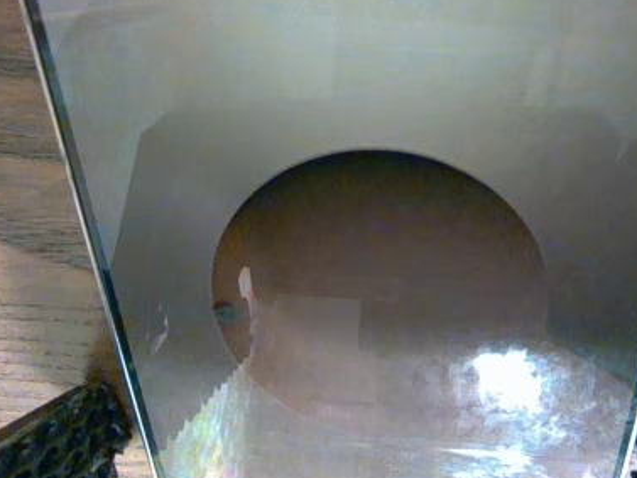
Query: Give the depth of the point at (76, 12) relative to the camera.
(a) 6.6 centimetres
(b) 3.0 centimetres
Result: (a) 6.6 centimetres
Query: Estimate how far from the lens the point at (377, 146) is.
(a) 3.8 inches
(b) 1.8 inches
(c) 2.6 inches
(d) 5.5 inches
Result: (c) 2.6 inches
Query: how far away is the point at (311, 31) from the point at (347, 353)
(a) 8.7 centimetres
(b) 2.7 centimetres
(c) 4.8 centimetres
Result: (c) 4.8 centimetres
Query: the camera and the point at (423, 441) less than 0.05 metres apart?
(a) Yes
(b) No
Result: (b) No
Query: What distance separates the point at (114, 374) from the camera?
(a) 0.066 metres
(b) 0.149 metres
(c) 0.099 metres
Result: (c) 0.099 metres
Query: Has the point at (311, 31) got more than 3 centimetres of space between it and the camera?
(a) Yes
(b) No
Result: (a) Yes
